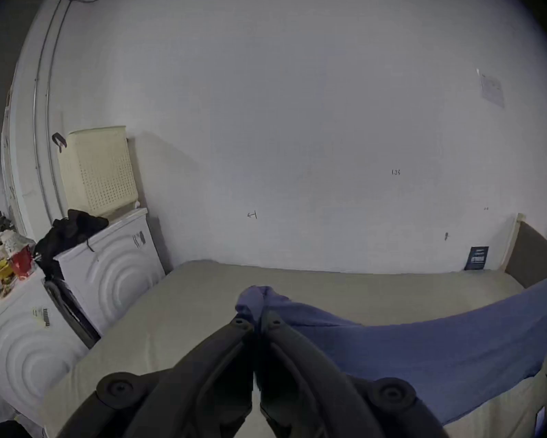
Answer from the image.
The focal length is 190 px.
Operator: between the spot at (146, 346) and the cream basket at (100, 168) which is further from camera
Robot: cream basket at (100, 168)
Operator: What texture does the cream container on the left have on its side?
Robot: Its side is covered in a grid of small holes.
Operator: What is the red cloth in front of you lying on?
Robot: The cloth is blue-purple rather than red, and it lies across a beige-olive bed-like surface.
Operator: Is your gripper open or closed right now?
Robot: It looks closed.
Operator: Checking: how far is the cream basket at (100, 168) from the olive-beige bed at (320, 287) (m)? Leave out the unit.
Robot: 1.181
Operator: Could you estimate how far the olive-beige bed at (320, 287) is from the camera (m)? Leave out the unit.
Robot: 0.780
